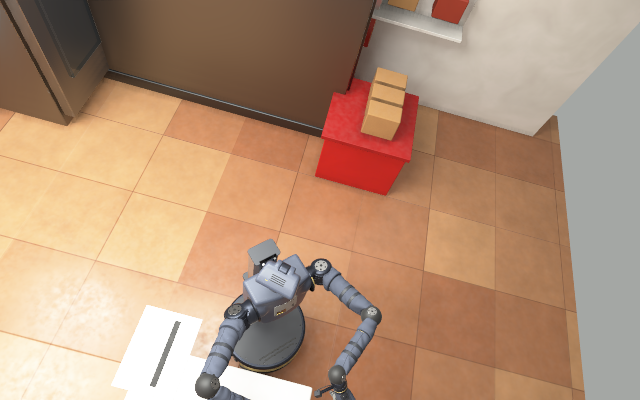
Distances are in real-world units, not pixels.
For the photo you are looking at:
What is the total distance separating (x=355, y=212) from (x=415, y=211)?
1.769ft

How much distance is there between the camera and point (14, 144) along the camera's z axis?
3.43 m

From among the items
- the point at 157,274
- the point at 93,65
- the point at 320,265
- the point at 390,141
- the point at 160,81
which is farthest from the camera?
the point at 160,81

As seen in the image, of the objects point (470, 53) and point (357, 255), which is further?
point (470, 53)

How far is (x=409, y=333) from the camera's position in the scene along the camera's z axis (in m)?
3.17

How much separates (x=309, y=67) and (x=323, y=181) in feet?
3.16

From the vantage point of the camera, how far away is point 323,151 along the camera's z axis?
134.08 inches

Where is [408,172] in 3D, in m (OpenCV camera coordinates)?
(0.810, -0.252, 3.919)

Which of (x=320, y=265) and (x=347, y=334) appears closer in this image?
(x=320, y=265)

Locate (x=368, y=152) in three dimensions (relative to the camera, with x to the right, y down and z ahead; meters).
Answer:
(0.373, -0.365, 3.295)

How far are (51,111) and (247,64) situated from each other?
1623 millimetres

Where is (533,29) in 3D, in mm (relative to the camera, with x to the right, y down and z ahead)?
(1718, -1372, 3446)

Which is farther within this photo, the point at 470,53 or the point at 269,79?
the point at 470,53

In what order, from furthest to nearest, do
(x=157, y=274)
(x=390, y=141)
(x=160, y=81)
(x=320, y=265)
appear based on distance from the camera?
(x=160, y=81) → (x=390, y=141) → (x=157, y=274) → (x=320, y=265)

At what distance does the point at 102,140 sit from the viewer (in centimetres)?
357.4

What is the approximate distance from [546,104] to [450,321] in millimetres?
2281

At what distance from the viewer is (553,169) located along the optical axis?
4.22 meters

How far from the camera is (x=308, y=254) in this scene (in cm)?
336.0

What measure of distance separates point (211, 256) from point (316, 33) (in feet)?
5.90

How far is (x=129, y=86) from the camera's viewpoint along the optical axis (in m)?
3.90

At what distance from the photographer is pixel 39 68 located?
306.5cm

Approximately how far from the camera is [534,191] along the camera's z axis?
13.270 feet

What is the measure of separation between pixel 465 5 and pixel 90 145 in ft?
10.35
